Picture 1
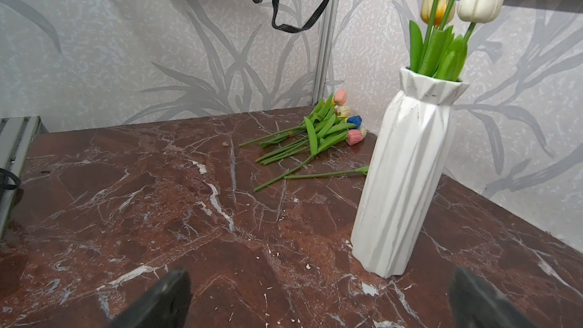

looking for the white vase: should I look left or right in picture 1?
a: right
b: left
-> a
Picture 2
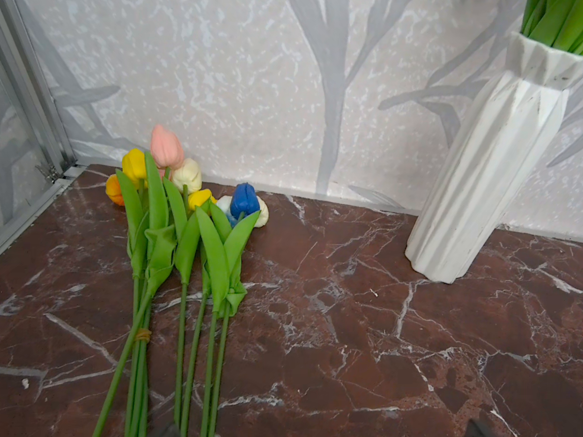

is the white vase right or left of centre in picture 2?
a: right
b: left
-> a
